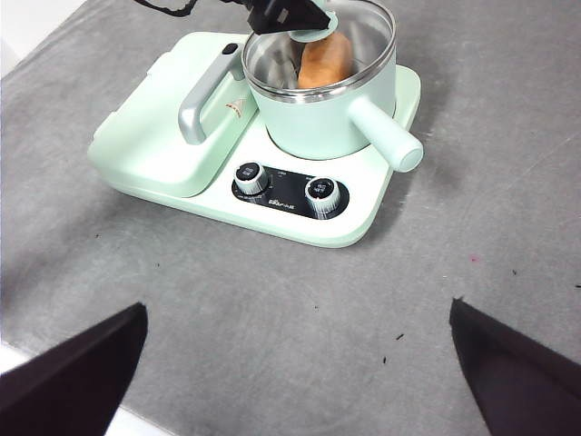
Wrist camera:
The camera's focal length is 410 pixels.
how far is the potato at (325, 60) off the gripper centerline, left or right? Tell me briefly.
Looks like 0.028 m right.
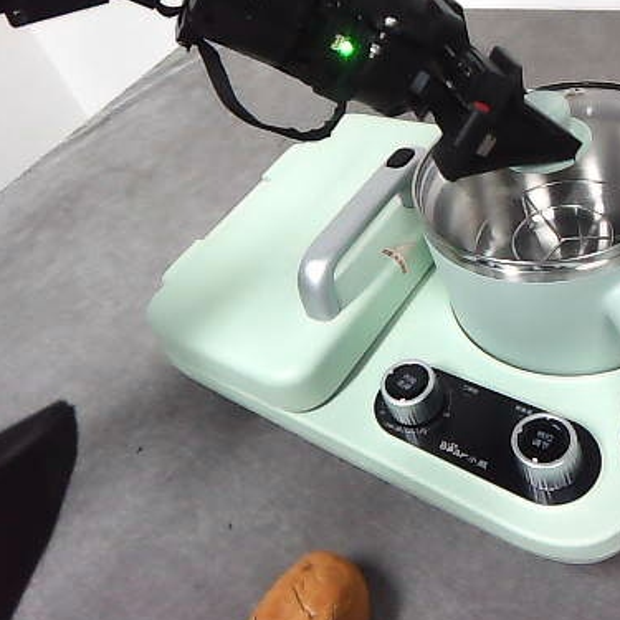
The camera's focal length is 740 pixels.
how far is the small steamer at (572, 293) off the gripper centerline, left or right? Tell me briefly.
Looks like 0.110 m right.
